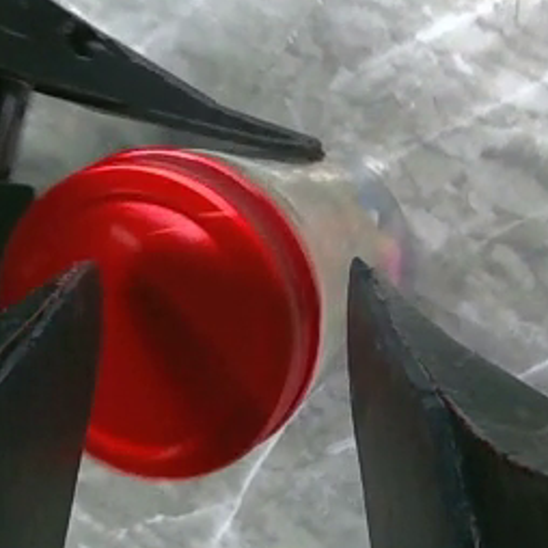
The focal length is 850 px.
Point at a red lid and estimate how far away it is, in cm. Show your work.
Location: (212, 296)
Opposite edges: (90, 167), (252, 447)
Span in pixels = √((252 - 90)² + (447 - 167)²) = 323 px
True span ≈ 5.9 cm
Depth = focal length × true span / span in pixels = 850 × 5.9 / 323 = 15.5 cm
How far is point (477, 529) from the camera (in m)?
0.061
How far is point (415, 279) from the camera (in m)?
0.267
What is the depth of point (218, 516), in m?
0.293
